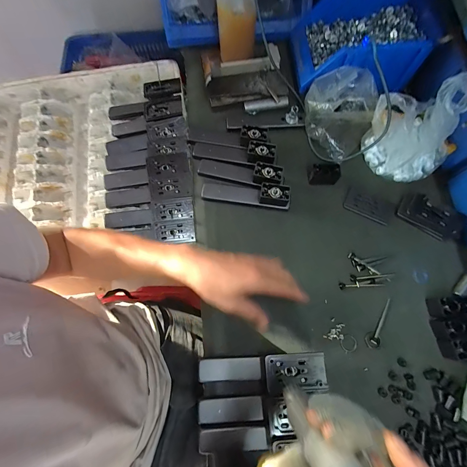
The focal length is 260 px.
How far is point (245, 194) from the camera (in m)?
0.46
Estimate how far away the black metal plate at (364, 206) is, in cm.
47.9
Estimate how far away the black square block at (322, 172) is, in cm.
49.1
